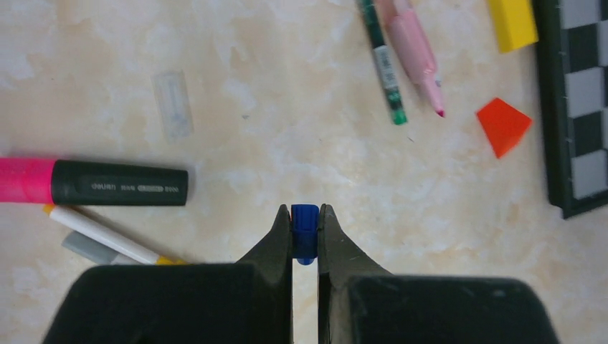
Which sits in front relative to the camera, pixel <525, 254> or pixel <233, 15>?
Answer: pixel <233, 15>
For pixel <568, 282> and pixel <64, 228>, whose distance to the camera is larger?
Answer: pixel <568, 282>
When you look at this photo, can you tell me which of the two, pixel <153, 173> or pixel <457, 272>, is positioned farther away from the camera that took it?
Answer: pixel <457, 272>
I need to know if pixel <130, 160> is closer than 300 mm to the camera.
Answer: Yes.
